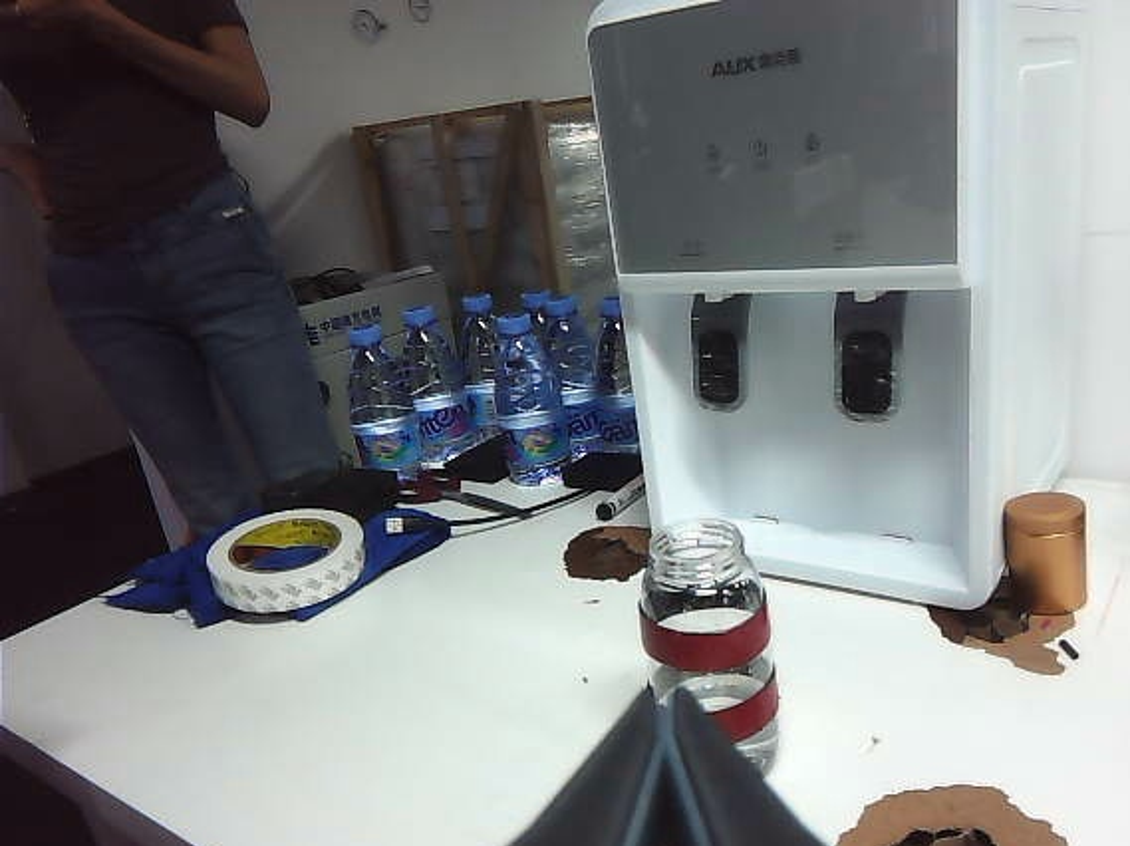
Query: A tight bounding box around the white tape roll located at x=253, y=590 must grow to also include the bottle located at x=527, y=392. Which side edge has to be pushed outward, the right or left one?
A: right B: left
Result: A
Query: Dragging the mouse pointer from the white tape roll located at x=253, y=590 to the marker located at x=616, y=501 in this image, which way would it move, left or right?
A: left B: right
Result: B
Query: With image rows numbered from the top starting at zero, is the row number of the bottle located at x=527, y=392 larger than that of the white tape roll located at x=253, y=590?
A: yes B: no
Result: B
